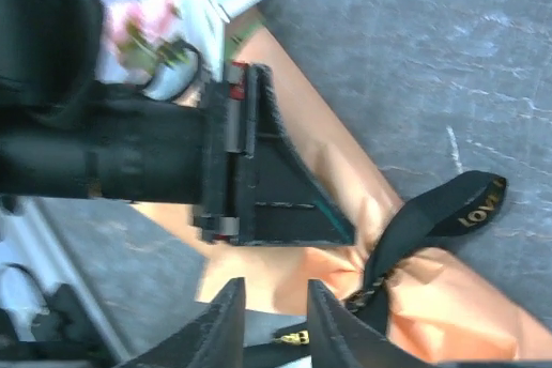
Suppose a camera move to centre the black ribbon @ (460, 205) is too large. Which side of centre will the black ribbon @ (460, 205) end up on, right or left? Left
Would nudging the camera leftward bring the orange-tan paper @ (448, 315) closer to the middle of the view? No
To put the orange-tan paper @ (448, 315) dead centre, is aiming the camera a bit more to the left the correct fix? No
